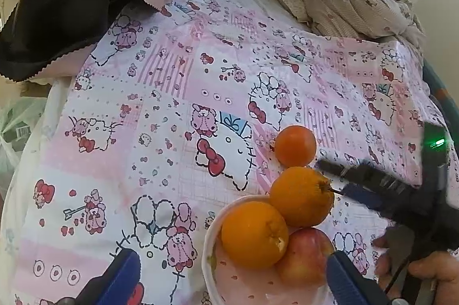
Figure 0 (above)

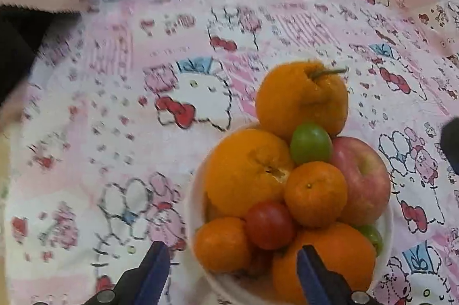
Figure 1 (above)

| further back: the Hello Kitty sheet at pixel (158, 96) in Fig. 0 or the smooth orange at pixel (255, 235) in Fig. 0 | The Hello Kitty sheet |
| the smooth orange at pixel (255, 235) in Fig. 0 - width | 0.080 meters |
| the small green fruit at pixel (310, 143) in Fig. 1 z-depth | 0.168 meters |
